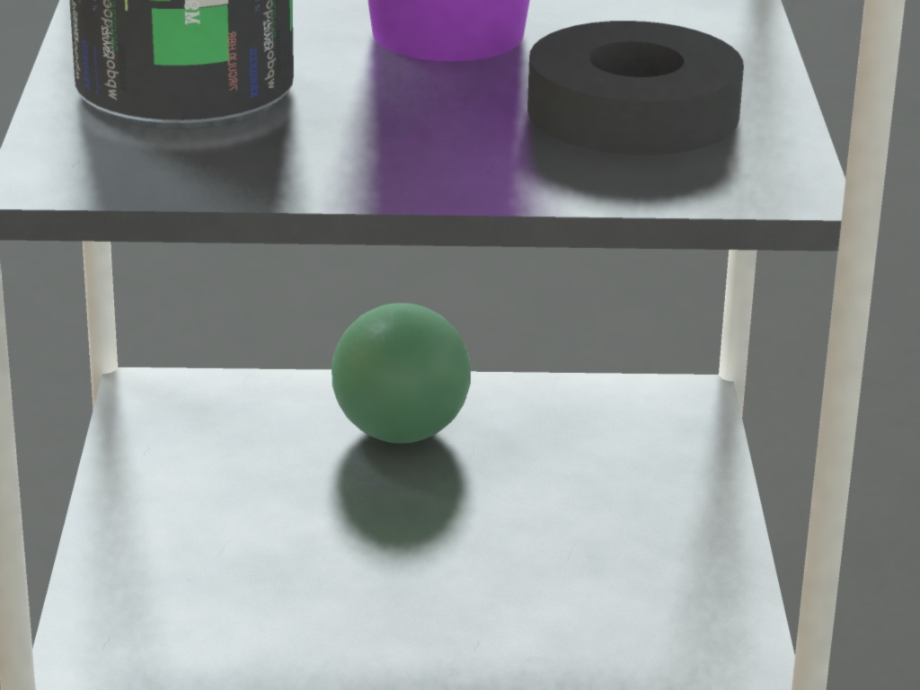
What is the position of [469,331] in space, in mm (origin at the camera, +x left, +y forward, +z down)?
(-6, 1471, -8)

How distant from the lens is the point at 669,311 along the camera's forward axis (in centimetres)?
150.0

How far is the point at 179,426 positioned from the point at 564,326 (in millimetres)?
535

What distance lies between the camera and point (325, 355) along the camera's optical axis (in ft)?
4.729

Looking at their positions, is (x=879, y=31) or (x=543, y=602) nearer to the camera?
(x=879, y=31)

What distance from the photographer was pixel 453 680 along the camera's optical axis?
0.830 m

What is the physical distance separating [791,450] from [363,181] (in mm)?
654

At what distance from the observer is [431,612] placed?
0.866 m

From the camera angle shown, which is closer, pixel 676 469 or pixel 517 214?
pixel 517 214

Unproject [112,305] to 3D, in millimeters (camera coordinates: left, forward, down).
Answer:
(147, 1005, -17)

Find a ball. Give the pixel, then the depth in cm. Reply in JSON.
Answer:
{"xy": [401, 373], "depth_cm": 93.5}

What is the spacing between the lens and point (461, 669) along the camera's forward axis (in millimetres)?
835

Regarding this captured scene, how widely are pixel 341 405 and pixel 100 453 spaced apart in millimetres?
100

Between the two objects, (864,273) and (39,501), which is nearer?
(864,273)

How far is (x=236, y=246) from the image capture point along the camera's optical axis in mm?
1570

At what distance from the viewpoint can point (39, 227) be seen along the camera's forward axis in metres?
0.728

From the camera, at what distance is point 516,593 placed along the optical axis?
877 mm

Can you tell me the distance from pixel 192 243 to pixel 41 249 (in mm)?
99
